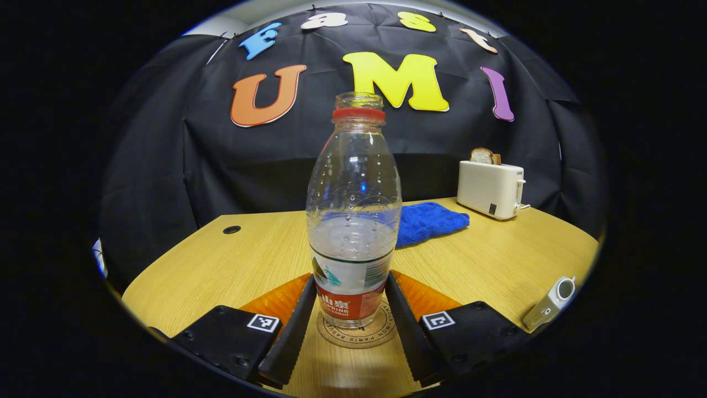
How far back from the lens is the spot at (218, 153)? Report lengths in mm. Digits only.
419
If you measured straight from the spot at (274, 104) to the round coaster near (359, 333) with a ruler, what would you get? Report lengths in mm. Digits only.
606
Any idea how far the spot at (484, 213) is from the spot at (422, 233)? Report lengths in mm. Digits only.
215
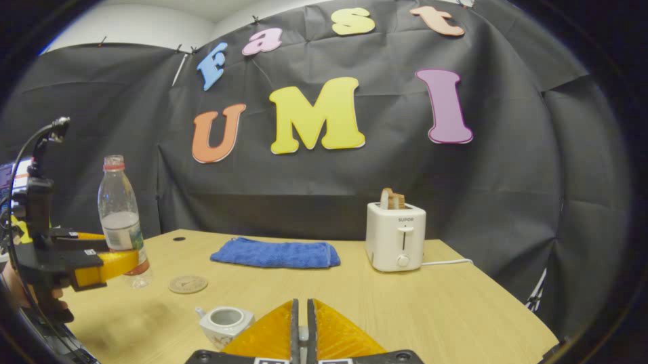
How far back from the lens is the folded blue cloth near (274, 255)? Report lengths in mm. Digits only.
571
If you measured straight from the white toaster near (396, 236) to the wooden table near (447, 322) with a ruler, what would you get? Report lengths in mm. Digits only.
261
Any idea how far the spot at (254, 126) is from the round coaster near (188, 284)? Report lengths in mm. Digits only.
789
